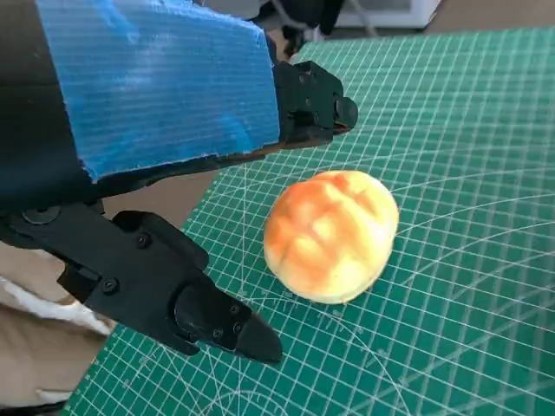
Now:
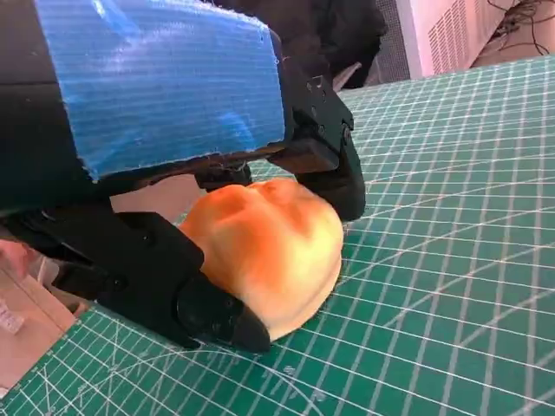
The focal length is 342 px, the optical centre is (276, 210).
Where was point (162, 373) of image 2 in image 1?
hidden
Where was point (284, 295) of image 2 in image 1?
[358, 282]
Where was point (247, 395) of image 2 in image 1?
[324, 335]
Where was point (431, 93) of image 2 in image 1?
[447, 60]
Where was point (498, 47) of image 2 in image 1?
out of view
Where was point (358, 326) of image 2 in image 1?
[397, 288]
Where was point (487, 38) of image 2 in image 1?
out of view
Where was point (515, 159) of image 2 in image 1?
[515, 151]
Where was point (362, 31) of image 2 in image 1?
out of view
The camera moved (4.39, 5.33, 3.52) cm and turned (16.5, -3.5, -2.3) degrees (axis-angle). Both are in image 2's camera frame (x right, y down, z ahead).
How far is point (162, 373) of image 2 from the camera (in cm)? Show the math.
In image 1: hidden, so can't triangulate
Depth ≈ 14.6 cm
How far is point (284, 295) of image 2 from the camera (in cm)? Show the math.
In image 1: (358, 282)
Lens distortion: small
Corrected for the turn = (358, 282) rotated by (-16.5, 3.5, 2.3) degrees = (386, 402)
Disparity in y = 402 − 295 = 107 px
Pixels from centre = 402 − 210 = 192 px
Depth = (focal length × move down − pixels from centre × move ahead) / disparity = (342 × 5.33 − 192 × 3.52) / 107 = (1822.86 − 675.84) / 107 = 1147.02 / 107 = 10.7 cm
